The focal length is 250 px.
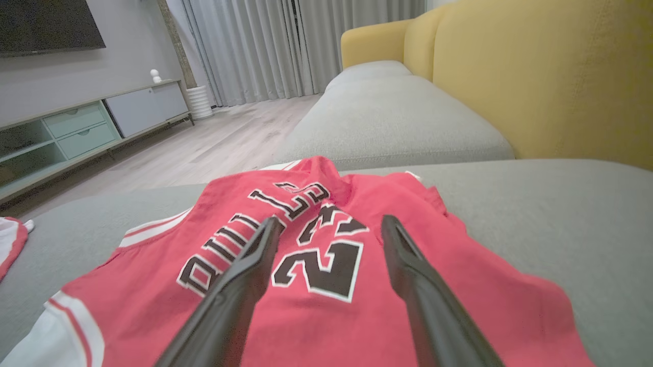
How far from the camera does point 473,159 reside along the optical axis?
50.6 centimetres

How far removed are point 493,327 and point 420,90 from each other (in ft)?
3.116

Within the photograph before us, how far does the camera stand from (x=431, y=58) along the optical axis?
134.6 cm

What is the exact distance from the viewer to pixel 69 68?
190.0 cm

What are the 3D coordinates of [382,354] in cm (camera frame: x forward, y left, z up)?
(14.6, -3.2, -8.8)

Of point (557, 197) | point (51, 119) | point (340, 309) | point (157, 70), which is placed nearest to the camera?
point (340, 309)

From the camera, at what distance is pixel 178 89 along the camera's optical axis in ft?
8.445

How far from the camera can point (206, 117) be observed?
10.247 feet

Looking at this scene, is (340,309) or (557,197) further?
(557,197)

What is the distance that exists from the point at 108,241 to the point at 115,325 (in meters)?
0.175

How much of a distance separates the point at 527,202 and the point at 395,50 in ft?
8.281

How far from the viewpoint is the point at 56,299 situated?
0.712ft

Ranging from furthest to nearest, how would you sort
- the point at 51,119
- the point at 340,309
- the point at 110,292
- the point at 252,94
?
the point at 252,94
the point at 51,119
the point at 110,292
the point at 340,309

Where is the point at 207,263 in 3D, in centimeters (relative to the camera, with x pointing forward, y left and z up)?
(20.7, 9.9, -4.9)

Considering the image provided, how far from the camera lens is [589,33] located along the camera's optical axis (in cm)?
36.1

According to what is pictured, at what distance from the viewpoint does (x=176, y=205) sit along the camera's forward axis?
1.220ft

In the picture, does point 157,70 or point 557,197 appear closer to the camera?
point 557,197

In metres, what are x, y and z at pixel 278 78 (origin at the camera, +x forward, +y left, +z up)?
(3.403, 0.661, 1.711)

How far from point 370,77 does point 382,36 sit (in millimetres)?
1134

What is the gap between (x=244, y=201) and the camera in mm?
255

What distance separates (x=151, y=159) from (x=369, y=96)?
1.859m

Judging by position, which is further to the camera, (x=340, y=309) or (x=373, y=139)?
(x=373, y=139)

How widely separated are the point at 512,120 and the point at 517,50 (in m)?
0.148
